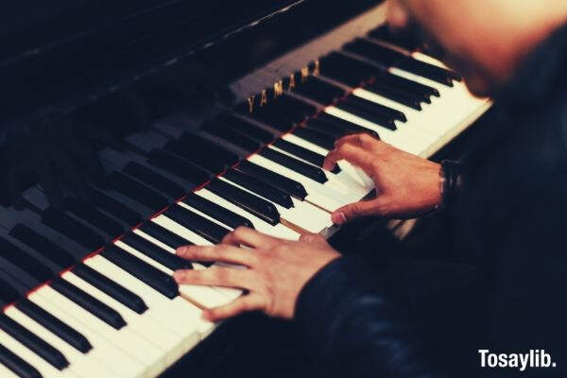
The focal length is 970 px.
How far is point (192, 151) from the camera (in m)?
1.067
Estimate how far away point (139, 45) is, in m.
0.983
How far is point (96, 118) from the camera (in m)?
0.957
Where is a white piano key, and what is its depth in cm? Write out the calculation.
Location: (158, 302)
Endpoints: (91, 258), (208, 331)
Apparent size = √((208 - 91)² + (331 - 258)²) = 138 px
True size ≈ 13.5 cm
Distance = focal length · true size / apparent size = 970 · 13.5 / 138 = 94.9 cm
